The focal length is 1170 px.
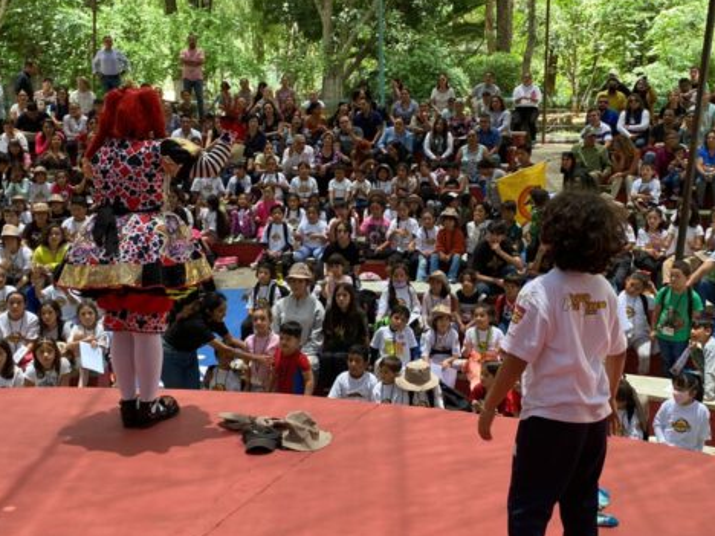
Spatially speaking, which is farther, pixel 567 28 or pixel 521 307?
pixel 567 28

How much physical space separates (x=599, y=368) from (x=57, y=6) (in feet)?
61.5

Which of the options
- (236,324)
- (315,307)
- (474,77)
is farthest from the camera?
(474,77)

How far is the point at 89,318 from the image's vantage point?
7893mm

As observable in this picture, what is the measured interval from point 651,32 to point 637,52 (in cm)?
132

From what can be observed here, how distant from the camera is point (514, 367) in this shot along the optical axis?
9.82 ft

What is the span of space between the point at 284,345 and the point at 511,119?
7794 millimetres

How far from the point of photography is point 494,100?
14.1 meters

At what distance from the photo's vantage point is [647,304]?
8.12 metres

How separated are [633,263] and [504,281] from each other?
4.38ft

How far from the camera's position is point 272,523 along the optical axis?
357 centimetres

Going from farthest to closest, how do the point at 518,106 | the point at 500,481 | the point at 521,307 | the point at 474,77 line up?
1. the point at 474,77
2. the point at 518,106
3. the point at 500,481
4. the point at 521,307

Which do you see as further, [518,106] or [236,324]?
[518,106]

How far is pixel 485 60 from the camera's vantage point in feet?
68.3

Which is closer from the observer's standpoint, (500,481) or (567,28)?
(500,481)

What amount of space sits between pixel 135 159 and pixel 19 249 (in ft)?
18.7

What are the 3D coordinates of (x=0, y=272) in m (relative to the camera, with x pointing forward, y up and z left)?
(8.59, -0.03, 2.63)

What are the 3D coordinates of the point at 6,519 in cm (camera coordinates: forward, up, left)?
(360, -77, 108)

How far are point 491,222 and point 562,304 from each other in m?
7.24

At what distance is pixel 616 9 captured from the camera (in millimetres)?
21969

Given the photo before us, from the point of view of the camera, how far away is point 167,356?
269 inches

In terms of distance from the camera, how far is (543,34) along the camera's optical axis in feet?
76.1

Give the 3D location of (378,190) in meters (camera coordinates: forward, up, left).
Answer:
(12.17, 0.81, -0.22)
